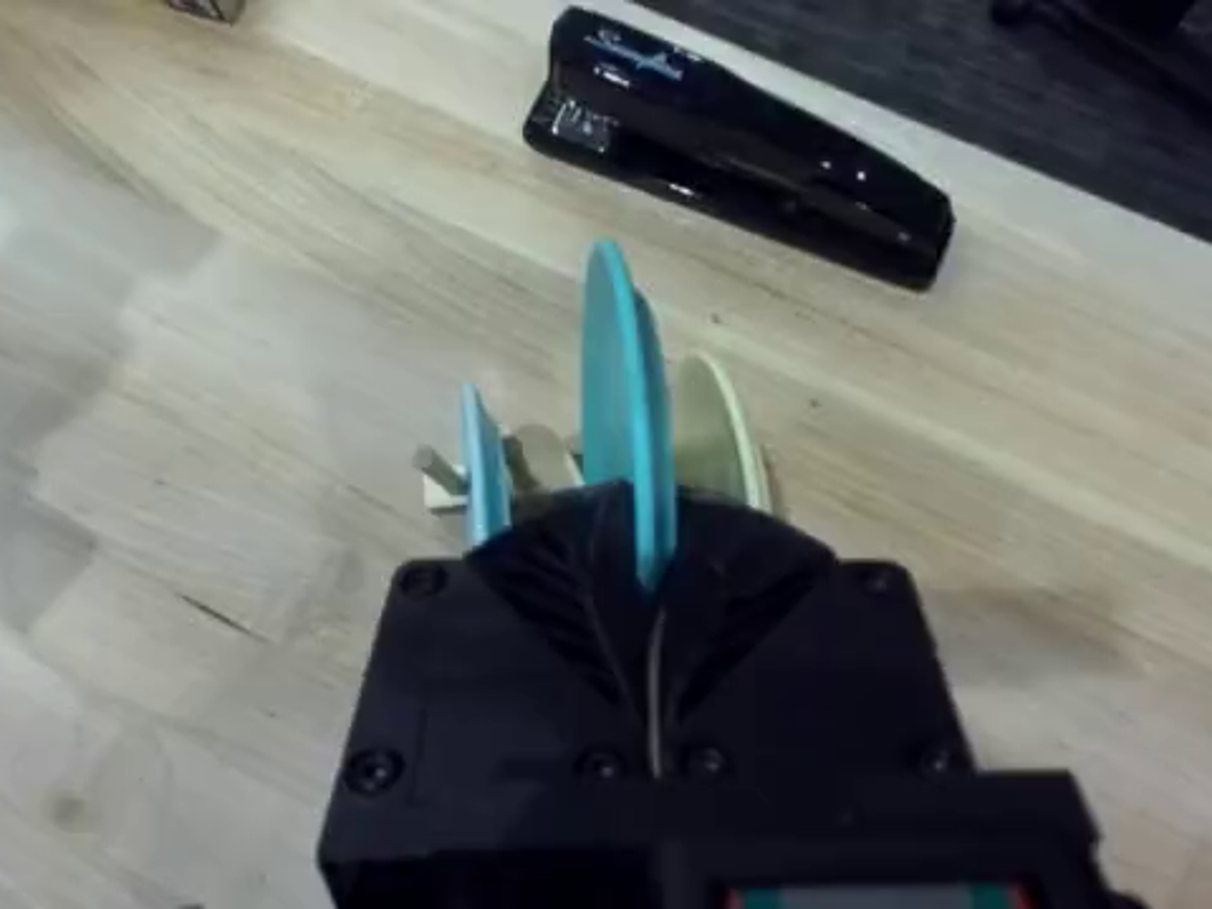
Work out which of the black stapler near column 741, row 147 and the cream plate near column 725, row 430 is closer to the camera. The cream plate
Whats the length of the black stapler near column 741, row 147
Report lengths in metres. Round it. About 0.17 metres
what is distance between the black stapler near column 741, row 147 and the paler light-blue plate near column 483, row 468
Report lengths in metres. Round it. About 0.18 metres
